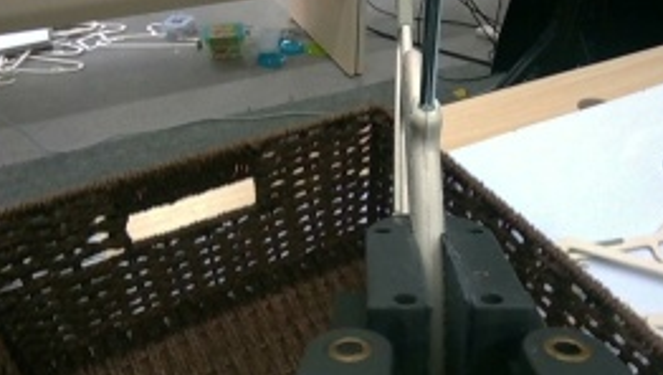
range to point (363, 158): 38.4 cm
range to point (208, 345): 35.1 cm
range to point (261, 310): 37.1 cm
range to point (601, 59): 148.0 cm
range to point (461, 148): 52.8 cm
